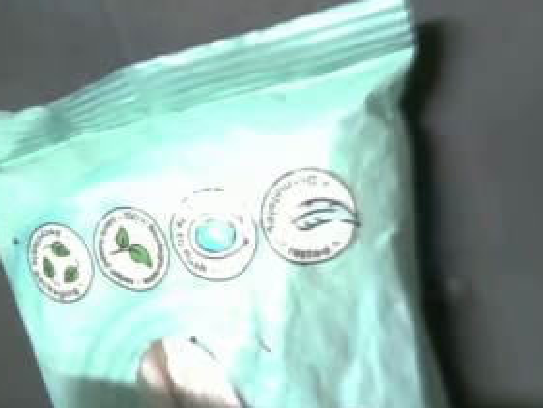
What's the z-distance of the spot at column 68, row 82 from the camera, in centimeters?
11.8 centimeters.
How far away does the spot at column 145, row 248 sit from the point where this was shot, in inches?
3.9 inches.
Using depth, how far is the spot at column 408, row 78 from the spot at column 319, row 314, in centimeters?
4.1 centimeters.
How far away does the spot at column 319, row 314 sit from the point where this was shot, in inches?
3.7 inches.
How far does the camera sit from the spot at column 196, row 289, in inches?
3.9 inches.
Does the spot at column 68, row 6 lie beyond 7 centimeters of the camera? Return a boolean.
True
